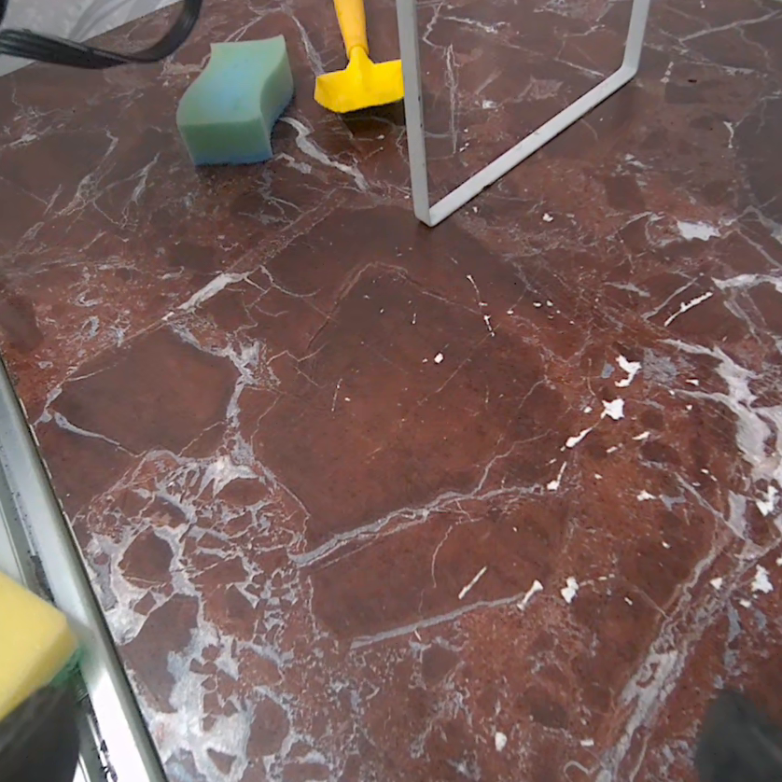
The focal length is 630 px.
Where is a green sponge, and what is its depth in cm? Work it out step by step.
Pixel: (230, 109)
Endpoints: (177, 108), (292, 97)
Apparent span = √((292 - 177)² + (108 - 97)²) = 116 px
Physical span ≈ 8.4 cm
Distance from the camera = focal length · physical span / apparent span = 630 · 8.4 / 116 = 45.6 cm
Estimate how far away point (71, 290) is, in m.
0.379
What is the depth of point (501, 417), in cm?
28.4
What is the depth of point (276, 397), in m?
0.308
